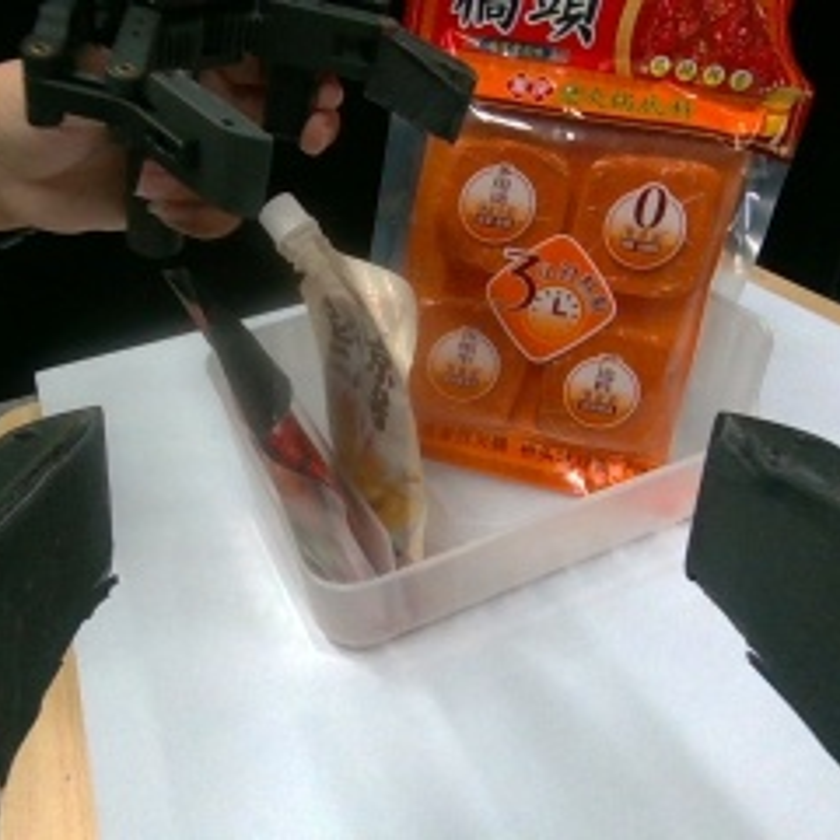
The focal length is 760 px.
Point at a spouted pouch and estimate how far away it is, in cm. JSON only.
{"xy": [365, 411], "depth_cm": 29.7}
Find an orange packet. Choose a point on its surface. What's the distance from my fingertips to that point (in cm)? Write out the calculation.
Where the fingertips would meet: at (384, 463), depth: about 11.2 cm
Orange packet: at (565, 334), depth: about 37.0 cm
Forward = object depth - fingertip depth = 37.0 - 11.2 = 25.8 cm
Right of the fingertips: about 10.9 cm
Down from the fingertips: about -4.8 cm
Distance = sqrt(forward^2 + right^2 + down^2) = sqrt(25.8^2 + 10.9^2 + (-4.8)^2) = 28.4 cm
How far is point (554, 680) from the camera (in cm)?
30.9
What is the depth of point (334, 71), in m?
0.262
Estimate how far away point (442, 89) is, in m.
0.249
